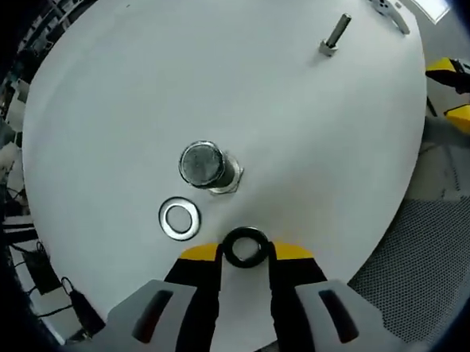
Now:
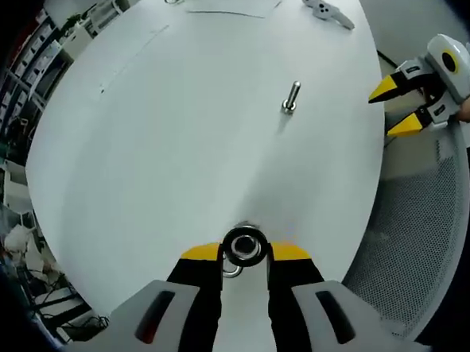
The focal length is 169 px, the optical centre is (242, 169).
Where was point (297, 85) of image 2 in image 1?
[347, 17]
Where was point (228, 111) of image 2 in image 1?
[255, 29]
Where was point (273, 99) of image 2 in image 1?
[312, 37]
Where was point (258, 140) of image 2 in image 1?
[283, 62]
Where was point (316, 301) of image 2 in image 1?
on the gripper
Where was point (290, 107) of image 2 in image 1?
[331, 46]
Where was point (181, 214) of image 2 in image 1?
[147, 122]
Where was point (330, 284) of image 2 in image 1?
on the gripper
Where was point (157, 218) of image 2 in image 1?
[119, 122]
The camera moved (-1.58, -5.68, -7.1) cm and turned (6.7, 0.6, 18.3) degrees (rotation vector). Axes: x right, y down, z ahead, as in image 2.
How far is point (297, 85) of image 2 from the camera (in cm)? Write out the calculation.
Same point in image 1: (347, 17)
Lens distortion: too large to triangulate
Estimated depth ≈ 17.1 cm
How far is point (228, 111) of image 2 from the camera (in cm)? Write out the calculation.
Same point in image 1: (255, 29)
Lens distortion: too large to triangulate
Estimated depth ≈ 23.2 cm
